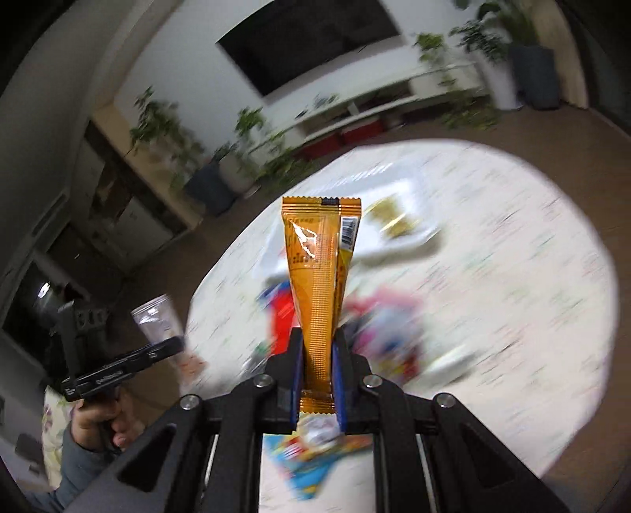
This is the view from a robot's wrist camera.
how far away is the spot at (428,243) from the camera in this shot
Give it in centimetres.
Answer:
24.8 centimetres
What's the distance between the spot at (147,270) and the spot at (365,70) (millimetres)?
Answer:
3856 millimetres
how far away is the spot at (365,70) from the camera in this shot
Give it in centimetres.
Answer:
139.4 centimetres
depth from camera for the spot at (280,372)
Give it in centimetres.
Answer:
8.1 centimetres
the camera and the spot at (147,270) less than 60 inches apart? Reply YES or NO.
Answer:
NO
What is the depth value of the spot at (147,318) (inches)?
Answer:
8.5 inches
